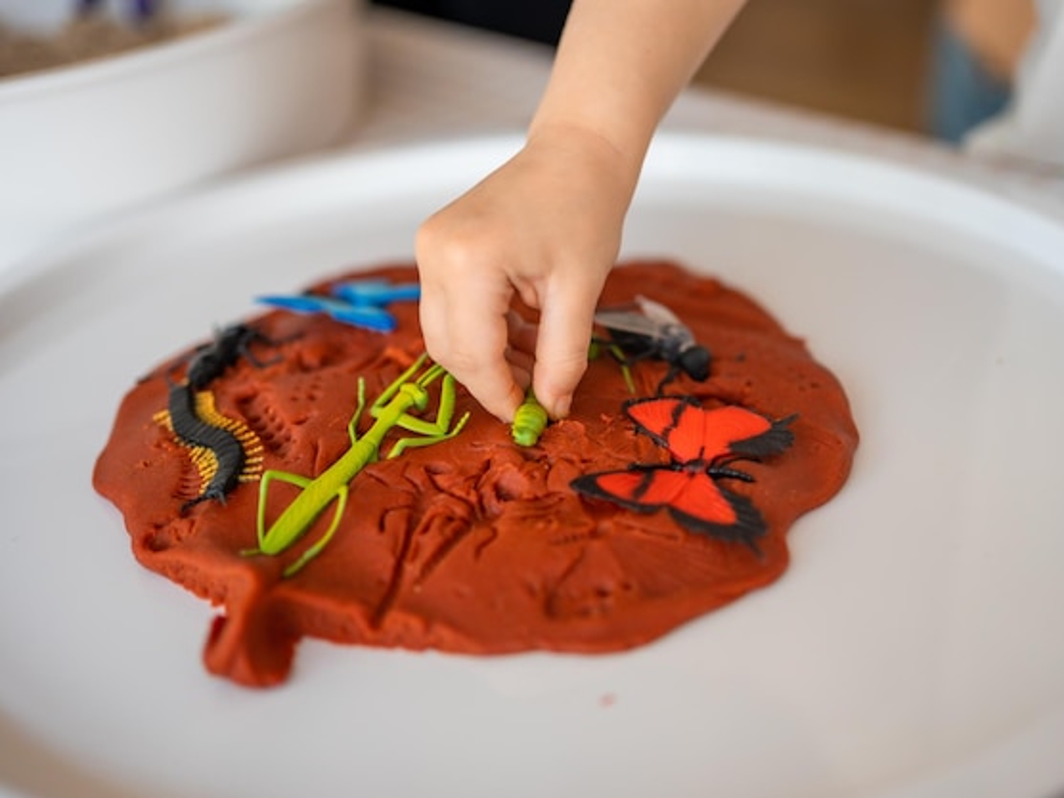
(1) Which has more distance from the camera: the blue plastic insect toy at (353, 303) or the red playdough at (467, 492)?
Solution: The blue plastic insect toy
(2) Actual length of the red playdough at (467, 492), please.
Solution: Roughly 17.6 centimetres
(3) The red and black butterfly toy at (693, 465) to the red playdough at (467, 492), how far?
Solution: Roughly 5.6 centimetres
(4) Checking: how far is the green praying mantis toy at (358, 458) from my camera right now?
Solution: Roughly 48.7 centimetres
